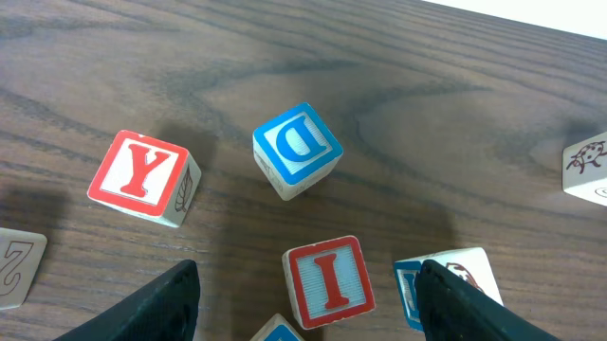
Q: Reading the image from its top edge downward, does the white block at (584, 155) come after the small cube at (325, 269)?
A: no
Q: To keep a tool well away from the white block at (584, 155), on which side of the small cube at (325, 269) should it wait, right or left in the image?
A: left
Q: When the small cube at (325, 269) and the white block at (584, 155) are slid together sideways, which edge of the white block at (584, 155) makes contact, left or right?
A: left
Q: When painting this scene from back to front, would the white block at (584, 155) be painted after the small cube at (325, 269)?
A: no
